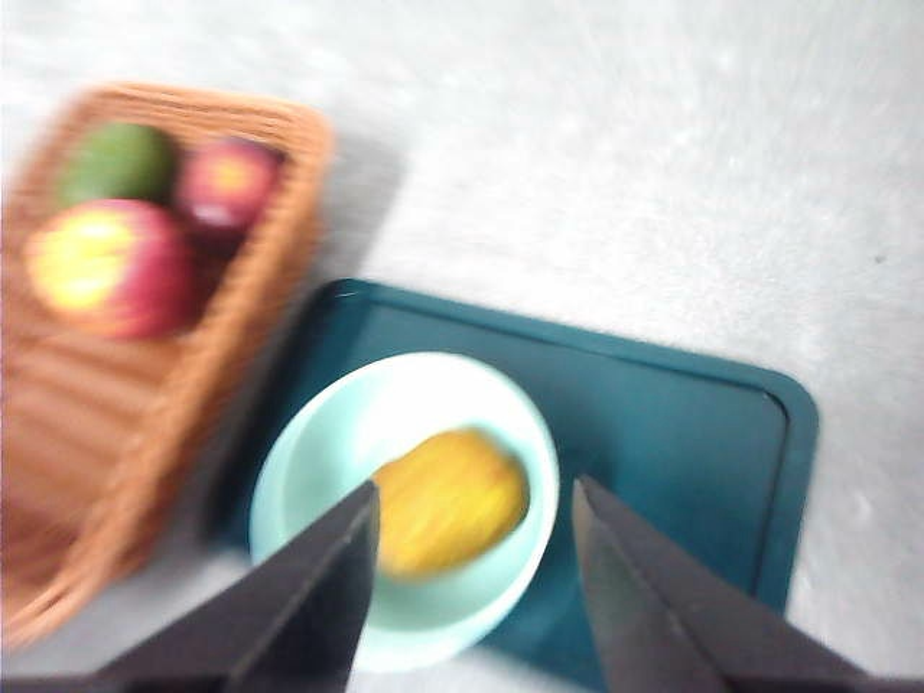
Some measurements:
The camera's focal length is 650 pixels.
How much lateral travel brings the tool tip in line with the green fruit? Give it in cm. Tell me briefly. Approximately 19.5 cm to the left.
In this image, how far are the gripper's fingertips from the orange-brown fruit? Give it in cm. Tell me briefly. My estimate: 14.7 cm.
What is the projected distance from the fingertips to the bowl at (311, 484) along the approach direction? Give it in cm. Tell me briefly. About 14.1 cm along the axis.
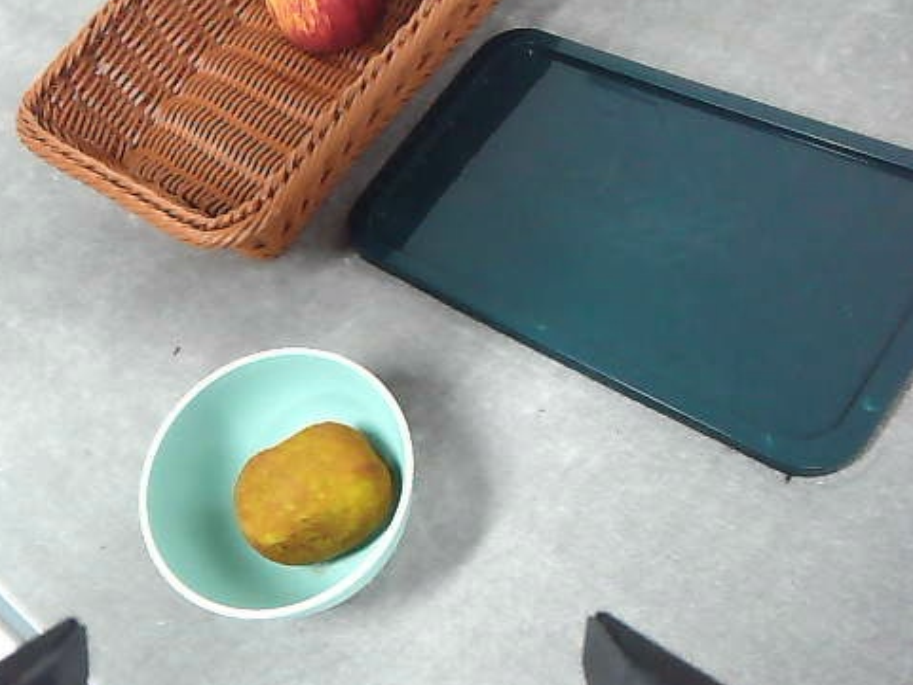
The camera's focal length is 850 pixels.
How much lateral travel brings the tool tip in line with the plate at (663, 234)? Give it in cm. Tell me briefly. Approximately 15.5 cm to the right.
In this image, how far are the gripper's fingertips from the bowl at (190, 499)? Give it in cm. Tell me briefly. My estimate: 26.5 cm.
What is the projected distance from the fingertips to the plate at (663, 234) along the approach direction? Give it in cm. Tell me briefly. About 30.9 cm along the axis.
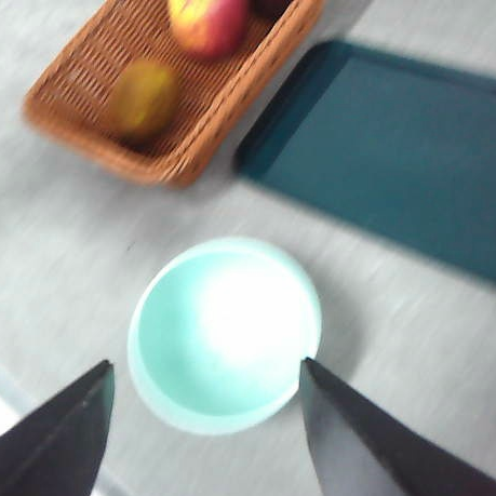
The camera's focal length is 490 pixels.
How much lateral travel brings the tool tip in line with the teal-green bowl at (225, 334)? Give it in cm. Tell me briefly. Approximately 1.5 cm to the right.
In this image, how far are the gripper's fingertips from the dark teal flat tray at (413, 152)? Give it in cm. Tell me briefly. My estimate: 31.1 cm.
What is the projected distance from the fingertips to the wicker basket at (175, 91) along the approach direction? Give it in cm. Tell me briefly. About 35.3 cm along the axis.
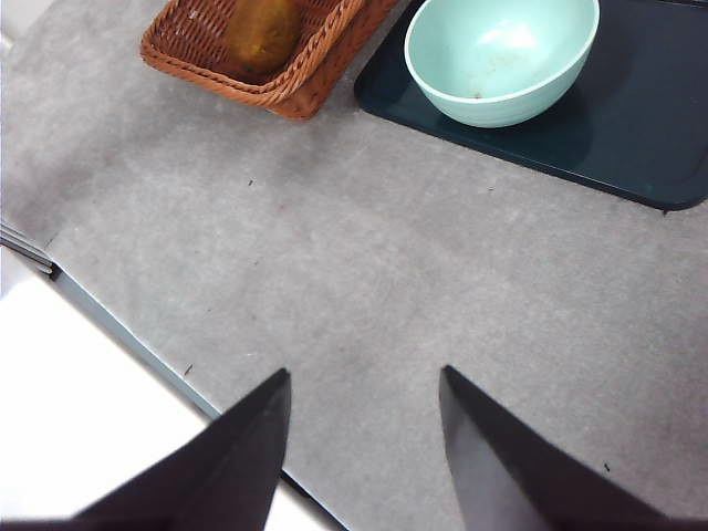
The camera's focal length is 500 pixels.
How much lateral travel brings the tool tip in line with the yellow-brown fruit at (262, 33)? Give it in cm. Tell me briefly. Approximately 8.3 cm to the left.
What is the projected distance from the fingertips to the yellow-brown fruit at (262, 33) along the approach direction? Give it in cm. Tell me briefly. About 35.4 cm along the axis.
